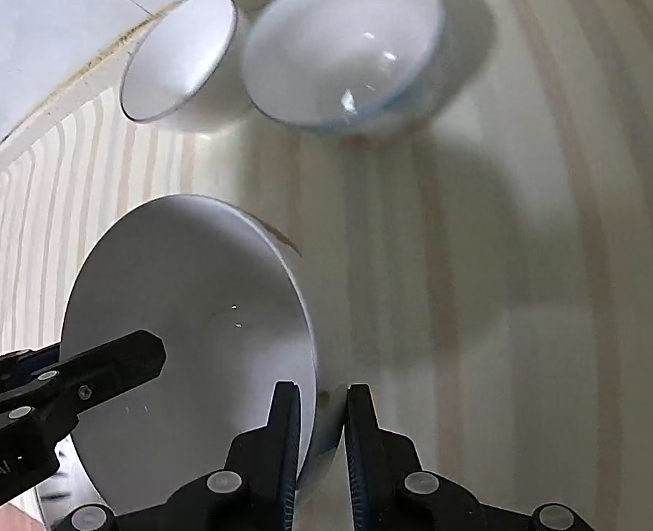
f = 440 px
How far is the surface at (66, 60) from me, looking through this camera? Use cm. 36.1 cm
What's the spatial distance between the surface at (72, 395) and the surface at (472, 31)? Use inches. 11.2 in
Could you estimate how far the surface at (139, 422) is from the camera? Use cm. 15.6 cm
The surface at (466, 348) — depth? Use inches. 8.4 in
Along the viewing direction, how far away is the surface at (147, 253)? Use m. 0.155 m
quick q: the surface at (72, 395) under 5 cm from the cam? no
